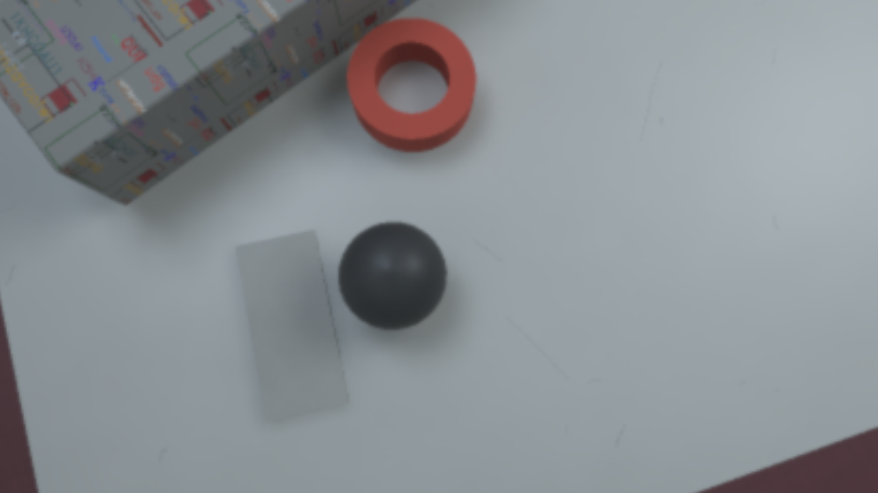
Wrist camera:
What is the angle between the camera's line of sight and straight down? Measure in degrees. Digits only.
9
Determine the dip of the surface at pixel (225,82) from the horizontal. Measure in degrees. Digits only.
90
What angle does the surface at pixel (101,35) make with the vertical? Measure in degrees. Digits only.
90
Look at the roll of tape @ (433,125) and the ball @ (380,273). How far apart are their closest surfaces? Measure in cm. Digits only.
3.6
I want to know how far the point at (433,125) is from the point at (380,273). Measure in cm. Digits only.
7.2
